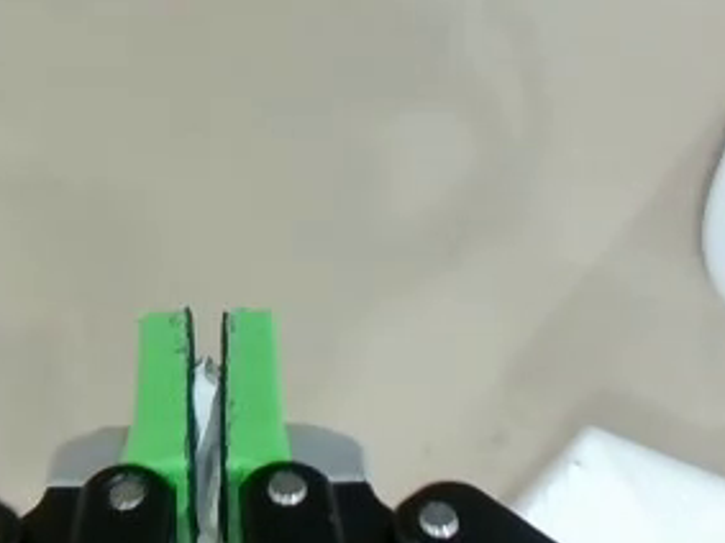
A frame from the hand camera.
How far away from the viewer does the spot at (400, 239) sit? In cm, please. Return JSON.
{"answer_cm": 26.8}
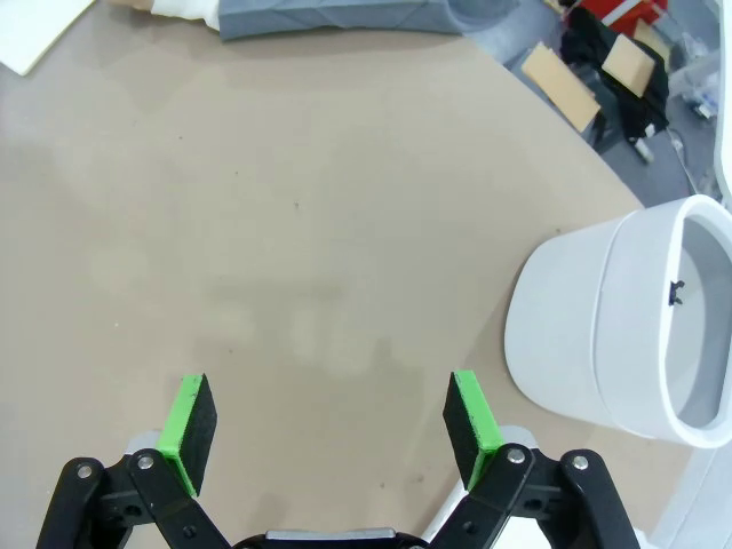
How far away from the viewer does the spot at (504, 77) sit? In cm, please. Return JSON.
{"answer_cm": 29.9}
